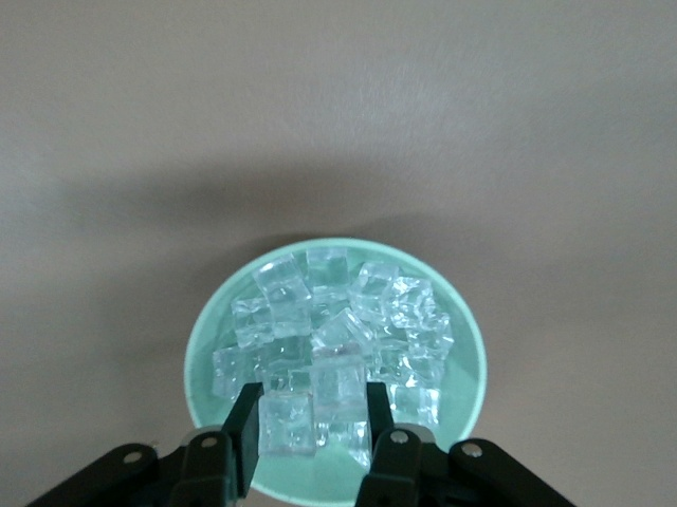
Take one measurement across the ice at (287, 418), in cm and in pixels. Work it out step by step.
Actual size: about 2.5 cm
Edges: (287, 392), (287, 454)
Size in pixels = 454 - 392 = 62 px
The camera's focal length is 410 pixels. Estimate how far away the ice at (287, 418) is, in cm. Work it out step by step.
Depth = focal length * actual size / size in pixels = 410 * 2.5 / 62 = 16.5 cm
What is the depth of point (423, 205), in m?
0.22
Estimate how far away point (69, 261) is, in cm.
22.3
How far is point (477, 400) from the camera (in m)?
0.18
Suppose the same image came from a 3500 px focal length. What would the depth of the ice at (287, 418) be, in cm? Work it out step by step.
Depth = focal length * actual size / size in pixels = 3500 * 2.5 / 62 = 141.1 cm
